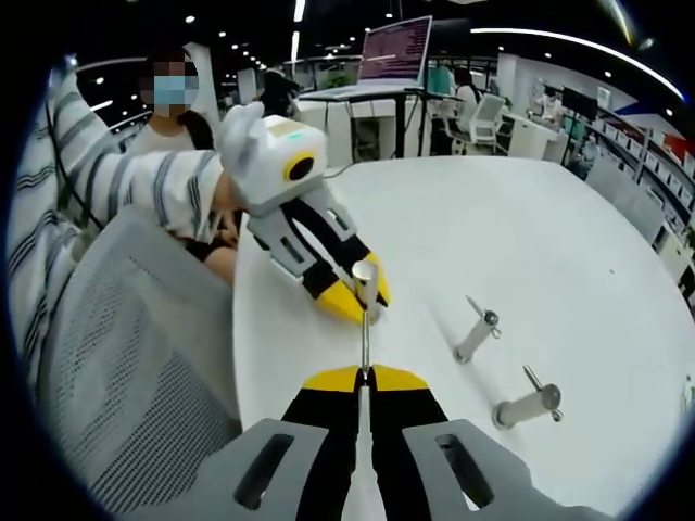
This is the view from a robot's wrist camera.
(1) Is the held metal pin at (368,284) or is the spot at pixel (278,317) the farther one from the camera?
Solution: The spot at pixel (278,317)
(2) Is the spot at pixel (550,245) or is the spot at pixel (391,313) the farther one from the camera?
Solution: The spot at pixel (550,245)
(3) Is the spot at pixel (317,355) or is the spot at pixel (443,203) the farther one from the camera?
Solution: The spot at pixel (443,203)
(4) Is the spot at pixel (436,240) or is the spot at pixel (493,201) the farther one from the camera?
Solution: The spot at pixel (493,201)
